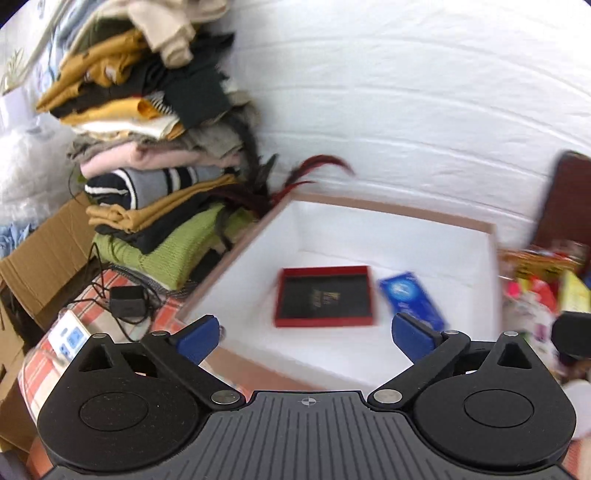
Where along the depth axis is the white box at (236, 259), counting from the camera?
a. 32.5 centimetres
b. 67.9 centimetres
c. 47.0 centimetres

a. 32.5 centimetres

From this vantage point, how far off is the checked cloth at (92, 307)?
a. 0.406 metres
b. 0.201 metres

a. 0.406 metres

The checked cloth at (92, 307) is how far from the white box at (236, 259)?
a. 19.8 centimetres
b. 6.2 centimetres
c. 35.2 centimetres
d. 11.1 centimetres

c. 35.2 centimetres

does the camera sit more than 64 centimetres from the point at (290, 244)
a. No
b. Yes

a. No

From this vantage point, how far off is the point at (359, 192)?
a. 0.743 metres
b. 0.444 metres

b. 0.444 metres

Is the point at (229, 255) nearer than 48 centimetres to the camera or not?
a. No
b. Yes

b. Yes

